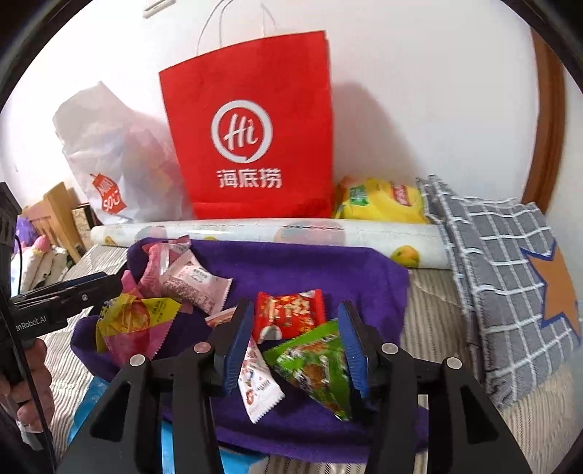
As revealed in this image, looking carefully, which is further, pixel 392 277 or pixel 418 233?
pixel 418 233

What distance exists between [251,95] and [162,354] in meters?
0.299

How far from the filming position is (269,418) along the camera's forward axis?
14.1 centimetres

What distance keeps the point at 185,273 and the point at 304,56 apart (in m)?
0.268

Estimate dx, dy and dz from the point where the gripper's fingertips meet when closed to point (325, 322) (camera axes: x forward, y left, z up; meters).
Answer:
(0.074, -0.027, -0.033)

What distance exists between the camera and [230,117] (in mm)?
233

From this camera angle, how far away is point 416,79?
0.249m

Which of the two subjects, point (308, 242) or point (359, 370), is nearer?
point (359, 370)

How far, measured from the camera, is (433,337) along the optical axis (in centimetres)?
18.7

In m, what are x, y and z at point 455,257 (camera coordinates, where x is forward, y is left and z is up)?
(0.218, -0.189, -0.011)

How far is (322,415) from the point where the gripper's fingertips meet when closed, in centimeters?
9.6

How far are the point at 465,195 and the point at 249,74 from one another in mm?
438

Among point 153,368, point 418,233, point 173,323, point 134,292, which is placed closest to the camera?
point 153,368

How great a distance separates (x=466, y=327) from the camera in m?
0.169

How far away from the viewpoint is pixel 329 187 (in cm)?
27.5

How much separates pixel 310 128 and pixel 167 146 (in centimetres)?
28.0

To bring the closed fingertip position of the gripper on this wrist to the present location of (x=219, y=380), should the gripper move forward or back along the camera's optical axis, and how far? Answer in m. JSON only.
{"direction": "back", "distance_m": 0.068}

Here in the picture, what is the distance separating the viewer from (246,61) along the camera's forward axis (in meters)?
0.180

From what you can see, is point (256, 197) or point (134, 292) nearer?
point (134, 292)

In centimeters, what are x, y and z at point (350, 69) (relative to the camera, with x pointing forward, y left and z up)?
(26.7, -8.7, 28.5)

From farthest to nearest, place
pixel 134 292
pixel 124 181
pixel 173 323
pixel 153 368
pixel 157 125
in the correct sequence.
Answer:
1. pixel 157 125
2. pixel 124 181
3. pixel 173 323
4. pixel 134 292
5. pixel 153 368

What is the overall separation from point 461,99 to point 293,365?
46.0 cm

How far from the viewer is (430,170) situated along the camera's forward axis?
344mm

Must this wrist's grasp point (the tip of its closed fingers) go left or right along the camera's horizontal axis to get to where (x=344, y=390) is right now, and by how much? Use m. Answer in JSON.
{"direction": "right", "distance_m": 0.030}

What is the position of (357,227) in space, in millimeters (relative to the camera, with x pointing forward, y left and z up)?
(261, -74, 25)

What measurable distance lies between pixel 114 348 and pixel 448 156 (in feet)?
1.798

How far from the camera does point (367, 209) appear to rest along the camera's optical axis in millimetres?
293
